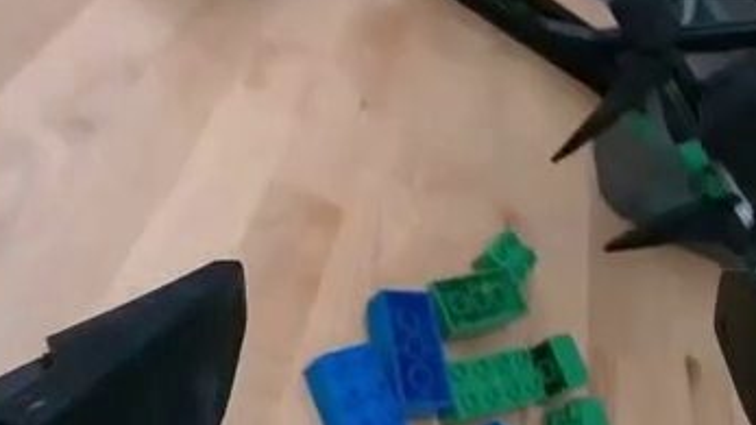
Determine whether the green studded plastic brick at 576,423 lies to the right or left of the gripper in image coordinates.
right
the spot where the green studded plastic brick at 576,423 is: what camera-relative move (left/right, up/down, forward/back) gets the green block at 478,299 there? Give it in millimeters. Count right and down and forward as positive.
54, 67, -20
